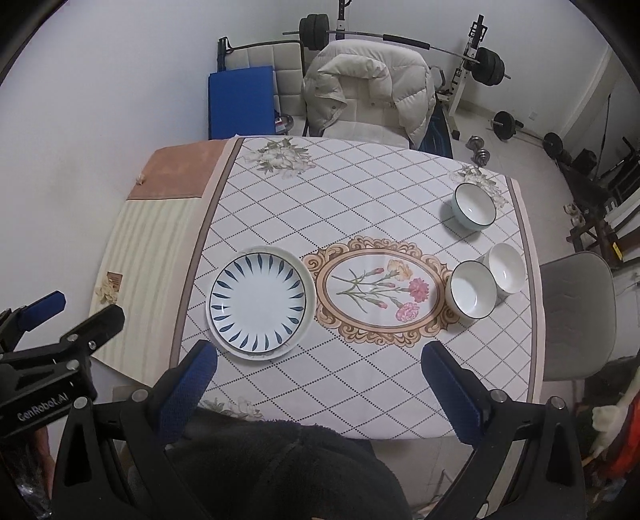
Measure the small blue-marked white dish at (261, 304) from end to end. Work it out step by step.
True size ≈ 18.6 cm
Opposite edges: (241, 357), (282, 249)
Size in the image = √((282 - 241)² + (357 - 249)²) = 116 px
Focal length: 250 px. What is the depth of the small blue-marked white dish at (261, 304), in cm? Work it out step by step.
Distance from the camera = focal length · true size / size in the image = 250 · 18.6 / 116 = 40.1 cm
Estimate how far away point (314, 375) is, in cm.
37.1
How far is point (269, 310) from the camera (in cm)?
39.2
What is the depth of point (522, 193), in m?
1.27
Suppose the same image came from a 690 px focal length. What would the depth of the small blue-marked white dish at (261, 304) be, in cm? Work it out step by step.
Distance from the camera = focal length · true size / size in the image = 690 · 18.6 / 116 = 110.6 cm
